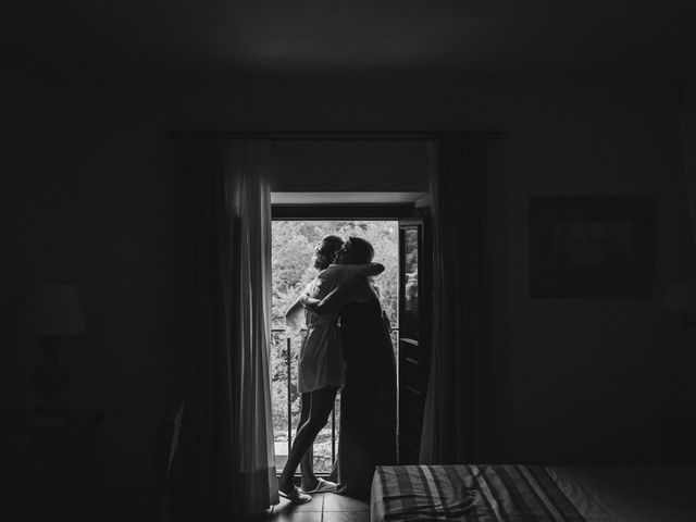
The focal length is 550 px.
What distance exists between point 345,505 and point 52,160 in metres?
2.62

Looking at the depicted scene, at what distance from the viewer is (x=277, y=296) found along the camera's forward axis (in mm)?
4430

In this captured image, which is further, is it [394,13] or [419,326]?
[419,326]

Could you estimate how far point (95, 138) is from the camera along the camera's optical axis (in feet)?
10.4

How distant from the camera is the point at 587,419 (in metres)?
3.29

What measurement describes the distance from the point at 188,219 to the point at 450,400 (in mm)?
1794

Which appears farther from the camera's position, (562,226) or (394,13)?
(562,226)

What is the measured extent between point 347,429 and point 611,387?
161cm

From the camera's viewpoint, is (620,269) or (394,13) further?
(620,269)

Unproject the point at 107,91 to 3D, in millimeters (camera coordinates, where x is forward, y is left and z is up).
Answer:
(3180, 1398, 981)

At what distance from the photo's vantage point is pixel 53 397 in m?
2.69

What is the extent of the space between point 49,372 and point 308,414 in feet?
5.00

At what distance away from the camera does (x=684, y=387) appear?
3.30 metres

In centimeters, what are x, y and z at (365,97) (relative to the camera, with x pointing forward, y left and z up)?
(324, -11, 97)

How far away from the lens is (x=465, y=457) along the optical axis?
121 inches

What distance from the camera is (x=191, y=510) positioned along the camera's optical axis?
3010 mm

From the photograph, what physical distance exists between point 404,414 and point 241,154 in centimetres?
193

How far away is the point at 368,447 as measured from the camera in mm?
3344

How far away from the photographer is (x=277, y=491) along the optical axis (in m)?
3.18

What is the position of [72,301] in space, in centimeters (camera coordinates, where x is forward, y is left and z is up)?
(267, 134, -20)

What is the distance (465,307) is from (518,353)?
488 millimetres
